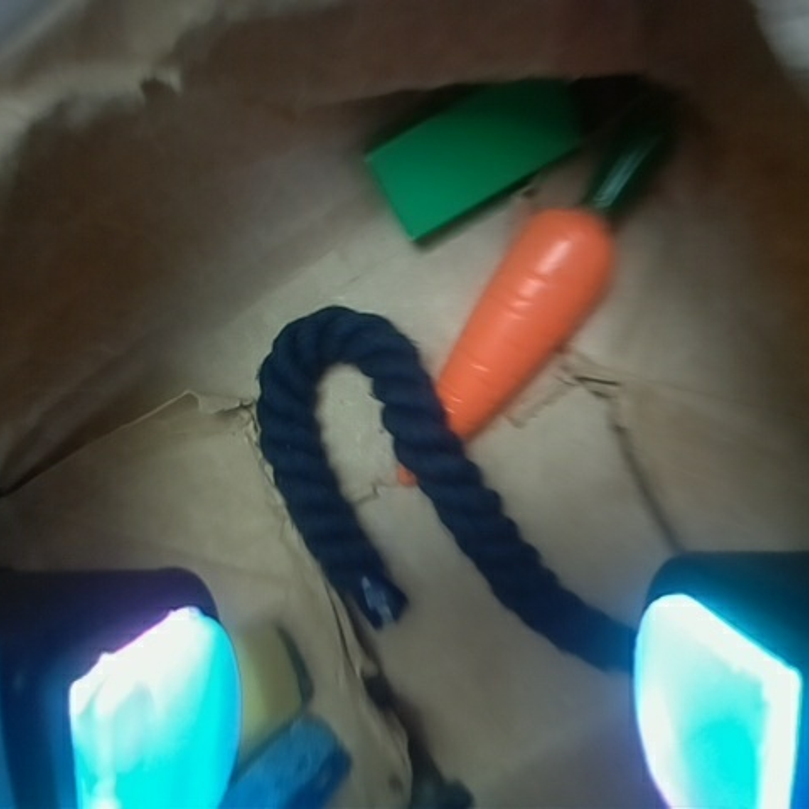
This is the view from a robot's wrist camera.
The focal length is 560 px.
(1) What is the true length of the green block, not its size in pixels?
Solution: 62mm
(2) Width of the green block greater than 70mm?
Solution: No
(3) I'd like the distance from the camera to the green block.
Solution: 164mm
